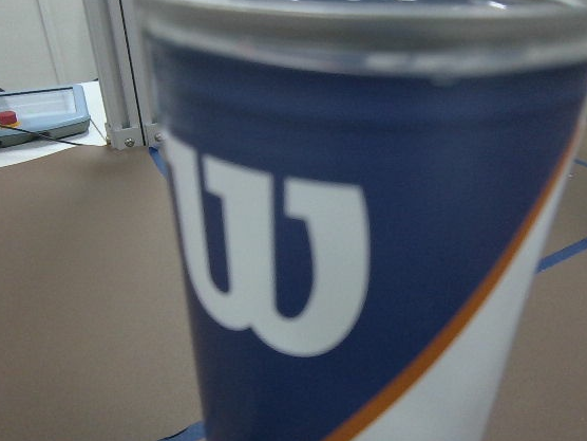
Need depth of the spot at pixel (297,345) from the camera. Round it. 0.08 m from the camera.
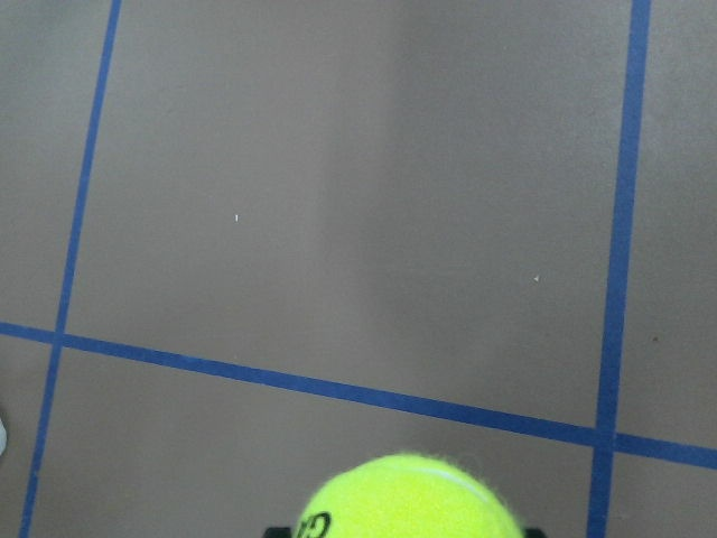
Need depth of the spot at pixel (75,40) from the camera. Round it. 0.45 m from the camera.
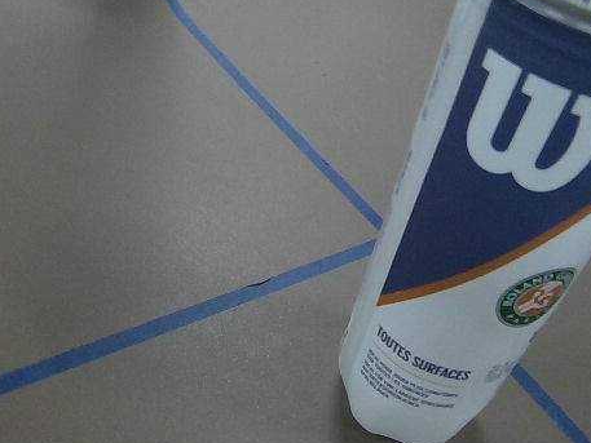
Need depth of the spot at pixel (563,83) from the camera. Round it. 0.15 m from the camera.
